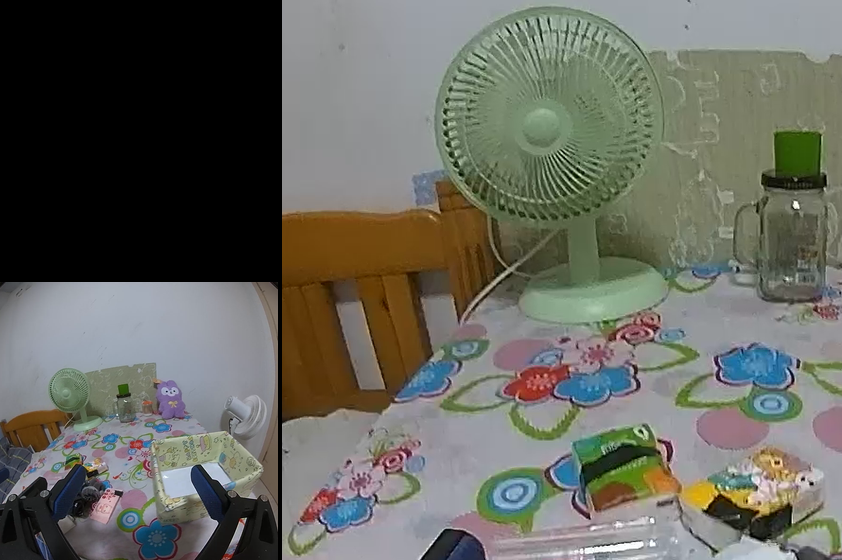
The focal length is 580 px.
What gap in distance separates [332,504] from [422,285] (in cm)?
49.8

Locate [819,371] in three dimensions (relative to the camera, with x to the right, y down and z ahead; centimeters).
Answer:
(21.3, 7.4, 44.5)

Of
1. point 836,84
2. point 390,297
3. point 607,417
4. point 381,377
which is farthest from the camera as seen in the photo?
point 381,377

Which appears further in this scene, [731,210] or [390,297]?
[390,297]

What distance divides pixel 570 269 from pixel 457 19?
37.4cm

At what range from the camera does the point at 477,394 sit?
1.613 feet

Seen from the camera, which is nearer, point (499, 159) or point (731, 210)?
point (499, 159)

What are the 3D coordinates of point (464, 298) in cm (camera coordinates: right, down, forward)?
(-13.5, 2.2, 79.7)

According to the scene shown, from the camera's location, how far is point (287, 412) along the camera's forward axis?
95.8cm

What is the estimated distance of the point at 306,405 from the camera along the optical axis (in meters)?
0.944

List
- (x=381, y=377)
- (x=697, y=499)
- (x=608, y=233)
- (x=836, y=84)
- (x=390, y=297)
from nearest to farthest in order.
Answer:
(x=697, y=499) → (x=836, y=84) → (x=608, y=233) → (x=390, y=297) → (x=381, y=377)

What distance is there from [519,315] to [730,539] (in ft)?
1.374

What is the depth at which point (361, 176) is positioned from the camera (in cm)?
82.0

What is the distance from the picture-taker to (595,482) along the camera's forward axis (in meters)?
0.323

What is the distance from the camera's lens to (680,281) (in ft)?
2.290

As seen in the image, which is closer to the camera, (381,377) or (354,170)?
(354,170)

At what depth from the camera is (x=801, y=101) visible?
657 millimetres

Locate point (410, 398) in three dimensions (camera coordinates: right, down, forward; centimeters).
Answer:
(-13.9, 10.0, 50.2)

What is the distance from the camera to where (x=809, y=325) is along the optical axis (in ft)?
1.758

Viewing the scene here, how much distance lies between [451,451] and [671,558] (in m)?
0.195

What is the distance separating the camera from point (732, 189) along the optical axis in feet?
2.340

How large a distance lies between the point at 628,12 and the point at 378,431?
1.801ft

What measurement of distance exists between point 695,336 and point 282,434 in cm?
54.3
